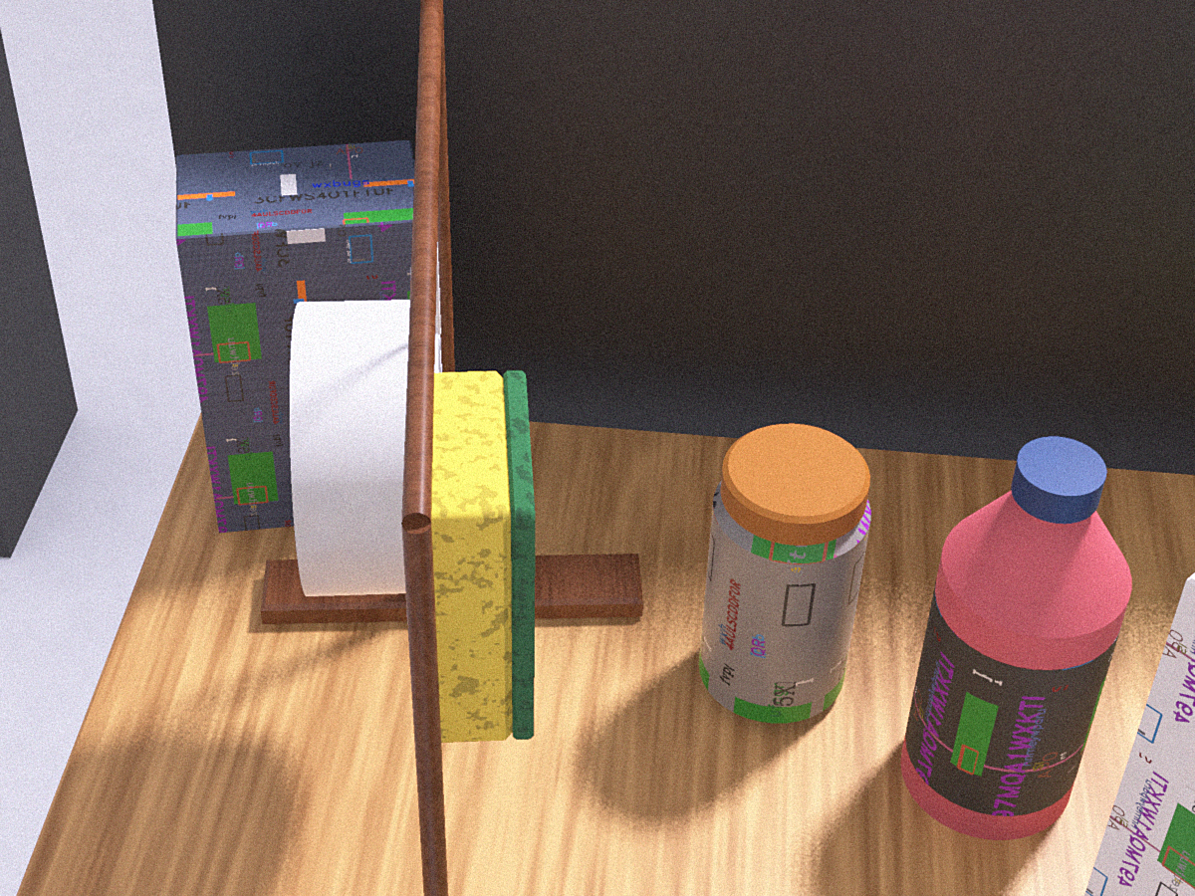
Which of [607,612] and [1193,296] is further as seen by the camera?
[1193,296]

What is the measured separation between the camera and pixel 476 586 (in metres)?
0.489

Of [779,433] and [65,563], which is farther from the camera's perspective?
[65,563]

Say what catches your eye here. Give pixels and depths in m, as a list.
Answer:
- sponge (484, 556): 0.482 m
- jar (784, 572): 0.715 m

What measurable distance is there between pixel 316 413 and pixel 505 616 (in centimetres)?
15.2

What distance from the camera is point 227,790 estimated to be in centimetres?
74.7

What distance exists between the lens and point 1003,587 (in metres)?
0.665

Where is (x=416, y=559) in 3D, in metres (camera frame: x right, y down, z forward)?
(-0.042, 0.026, 0.449)

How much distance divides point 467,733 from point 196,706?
28.2cm

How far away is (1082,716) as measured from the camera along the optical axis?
2.303 feet

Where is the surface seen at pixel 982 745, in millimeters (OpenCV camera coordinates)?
(141, 109, 706)

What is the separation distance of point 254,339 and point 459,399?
0.300 metres

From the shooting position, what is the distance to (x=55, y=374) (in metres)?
2.052

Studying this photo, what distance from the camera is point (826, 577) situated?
72.0 centimetres

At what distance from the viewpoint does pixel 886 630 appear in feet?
2.687

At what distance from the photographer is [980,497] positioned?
2.896ft

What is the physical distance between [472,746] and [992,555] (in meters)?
0.226

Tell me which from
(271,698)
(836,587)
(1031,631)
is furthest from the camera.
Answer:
(271,698)
